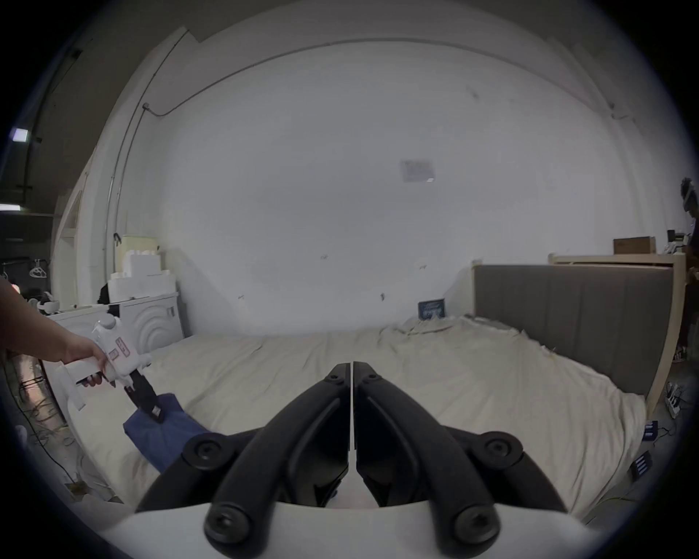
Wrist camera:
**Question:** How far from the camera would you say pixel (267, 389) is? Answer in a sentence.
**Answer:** Along the camera's viewing axis, pixel (267, 389) is 58.5 cm out.

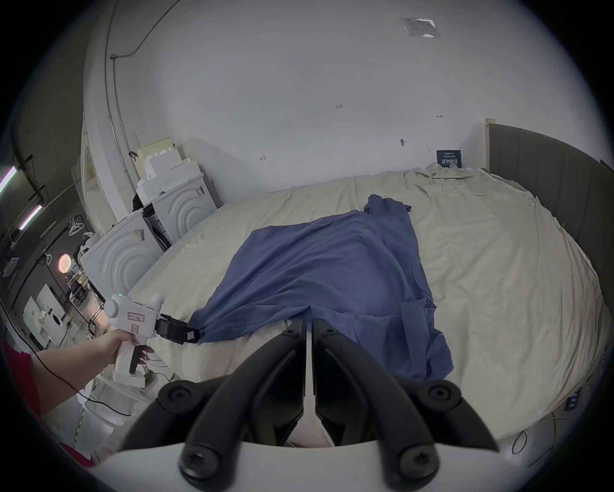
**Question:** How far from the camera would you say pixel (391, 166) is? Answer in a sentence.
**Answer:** Along the camera's viewing axis, pixel (391, 166) is 100.2 cm out.

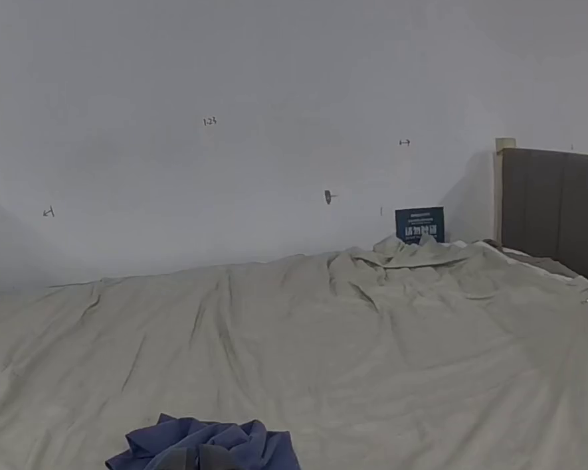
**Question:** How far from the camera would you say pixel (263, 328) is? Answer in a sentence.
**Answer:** Along the camera's viewing axis, pixel (263, 328) is 69.9 cm out.

